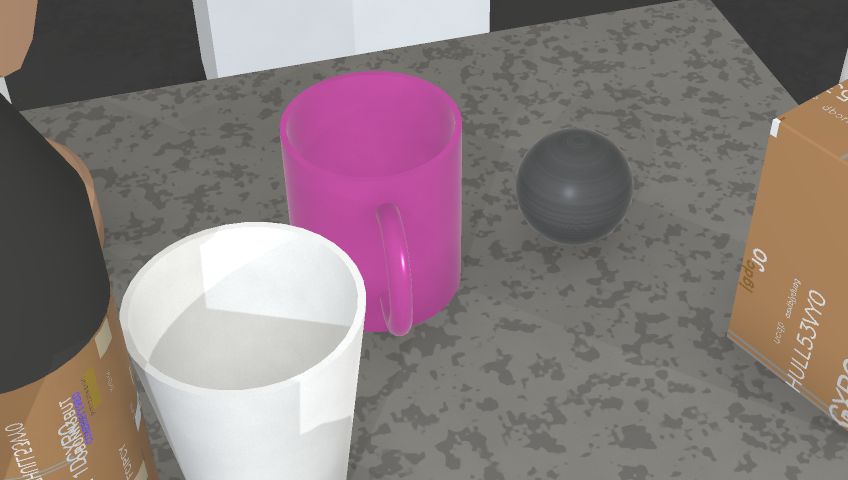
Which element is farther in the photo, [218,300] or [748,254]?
[748,254]

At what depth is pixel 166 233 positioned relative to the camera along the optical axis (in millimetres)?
647

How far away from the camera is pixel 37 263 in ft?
1.164

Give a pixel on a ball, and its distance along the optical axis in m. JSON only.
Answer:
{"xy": [574, 186], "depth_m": 0.596}

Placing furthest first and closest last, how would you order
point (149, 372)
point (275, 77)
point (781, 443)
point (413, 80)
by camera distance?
point (275, 77) → point (413, 80) → point (781, 443) → point (149, 372)

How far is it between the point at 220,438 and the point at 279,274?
7.9cm

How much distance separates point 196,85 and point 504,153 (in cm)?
18.8

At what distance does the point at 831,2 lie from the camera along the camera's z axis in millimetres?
2003

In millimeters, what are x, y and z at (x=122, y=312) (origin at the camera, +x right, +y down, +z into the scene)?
(-108, 26, 456)

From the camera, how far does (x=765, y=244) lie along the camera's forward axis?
1.767 feet

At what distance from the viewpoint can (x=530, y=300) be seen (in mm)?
608

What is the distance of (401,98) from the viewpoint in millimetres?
596

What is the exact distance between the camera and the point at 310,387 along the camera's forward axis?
43.7 centimetres

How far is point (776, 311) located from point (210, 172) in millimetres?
305

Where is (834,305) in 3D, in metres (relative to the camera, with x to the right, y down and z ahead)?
(0.167, 0.027, 0.520)

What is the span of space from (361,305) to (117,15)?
5.433 ft

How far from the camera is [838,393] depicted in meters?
0.541

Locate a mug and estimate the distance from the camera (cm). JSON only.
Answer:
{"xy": [383, 208], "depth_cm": 53.8}
